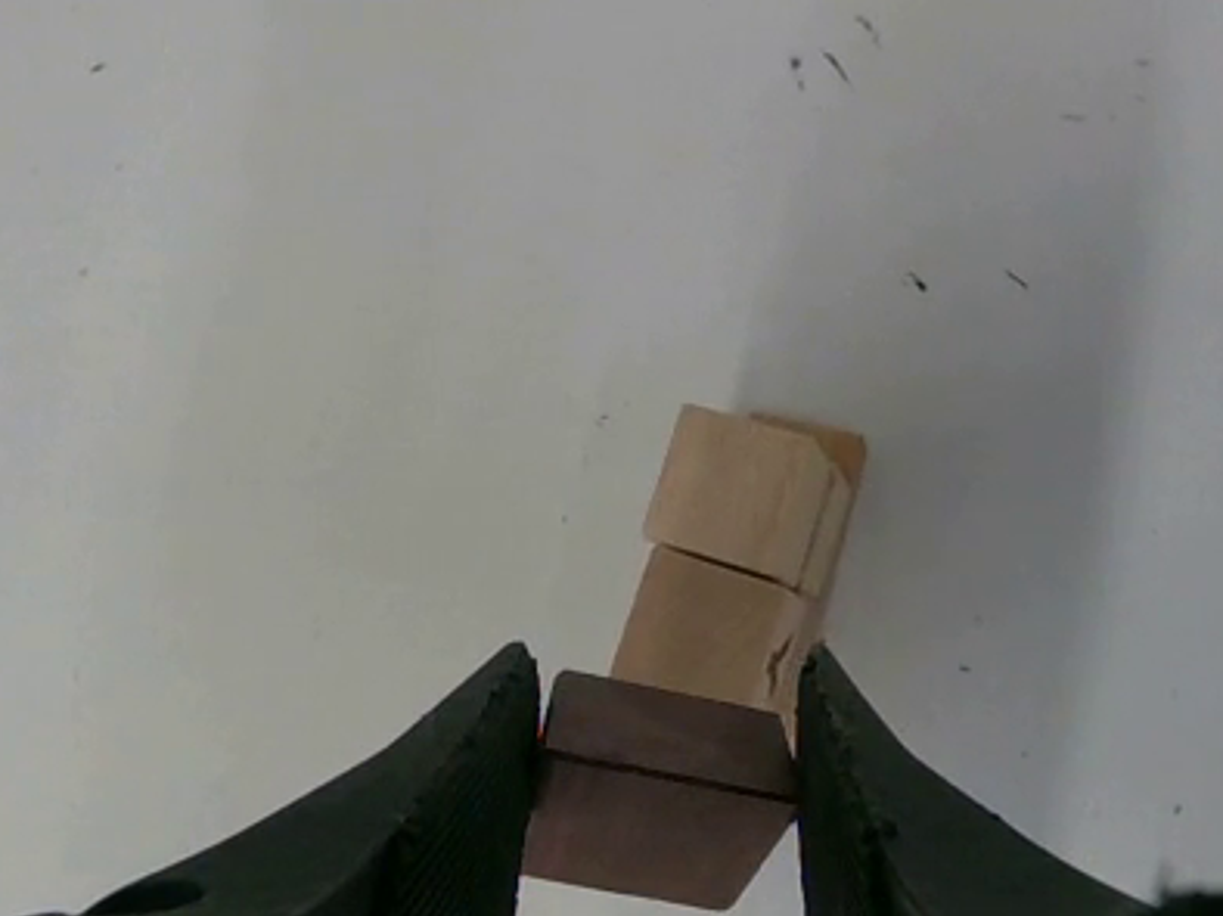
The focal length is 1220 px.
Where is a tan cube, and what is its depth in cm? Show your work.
Position in the image: (749, 492)
Endpoints: (731, 566), (777, 428)
Size in pixels = √((777 - 731)² + (566 - 428)²) = 145 px
Physical size ≈ 3.0 cm
Depth = focal length · physical size / size in pixels = 1220 · 3.0 / 145 = 25.2 cm
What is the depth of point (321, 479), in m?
0.353
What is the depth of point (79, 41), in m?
0.396
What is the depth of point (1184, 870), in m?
0.291
